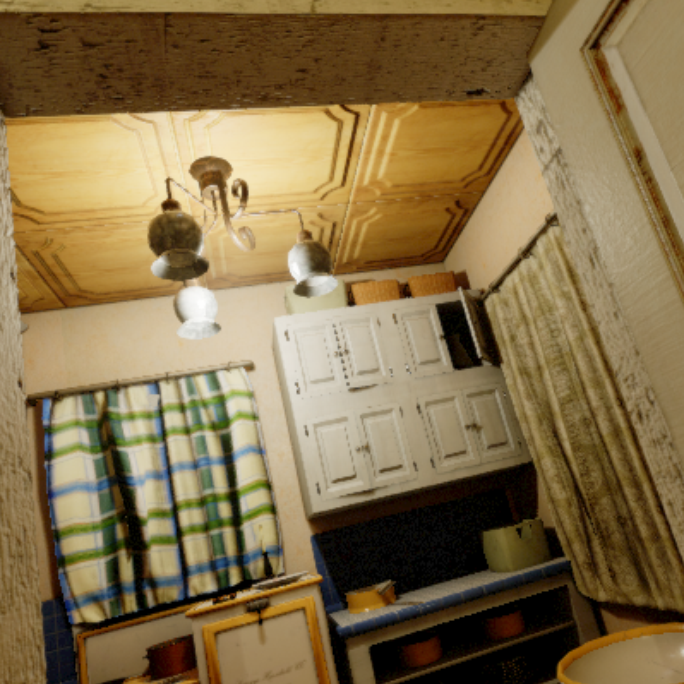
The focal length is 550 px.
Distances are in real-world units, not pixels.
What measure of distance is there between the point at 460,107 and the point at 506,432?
1.75 metres

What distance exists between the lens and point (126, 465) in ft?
10.2

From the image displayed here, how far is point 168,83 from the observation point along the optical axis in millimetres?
1138

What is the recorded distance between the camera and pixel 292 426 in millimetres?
3173

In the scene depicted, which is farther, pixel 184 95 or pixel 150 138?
pixel 150 138

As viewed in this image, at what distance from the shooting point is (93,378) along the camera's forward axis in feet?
11.2

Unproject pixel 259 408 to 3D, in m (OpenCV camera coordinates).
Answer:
(-0.50, 0.43, 3.47)

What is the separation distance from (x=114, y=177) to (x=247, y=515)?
1.85 m

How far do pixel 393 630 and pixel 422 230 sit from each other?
2333 mm

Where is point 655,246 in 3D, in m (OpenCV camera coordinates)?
(0.55, -0.17, 0.93)

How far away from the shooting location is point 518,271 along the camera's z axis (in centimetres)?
282

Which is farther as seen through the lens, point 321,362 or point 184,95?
point 321,362

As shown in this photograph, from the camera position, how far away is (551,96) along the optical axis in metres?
1.16

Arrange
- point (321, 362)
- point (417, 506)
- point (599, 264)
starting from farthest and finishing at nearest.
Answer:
point (417, 506) → point (321, 362) → point (599, 264)

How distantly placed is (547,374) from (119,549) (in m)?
2.46

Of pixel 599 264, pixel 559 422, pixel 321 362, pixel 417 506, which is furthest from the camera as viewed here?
pixel 417 506

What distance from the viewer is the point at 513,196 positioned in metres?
2.96

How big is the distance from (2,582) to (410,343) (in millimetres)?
2658

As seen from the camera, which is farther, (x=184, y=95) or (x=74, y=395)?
(x=74, y=395)

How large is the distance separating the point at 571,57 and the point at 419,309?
2.26 meters

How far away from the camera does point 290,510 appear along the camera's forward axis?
3.26 m

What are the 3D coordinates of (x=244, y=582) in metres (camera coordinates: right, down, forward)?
(-0.55, 1.39, 3.13)

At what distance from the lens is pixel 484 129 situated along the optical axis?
8.94 ft
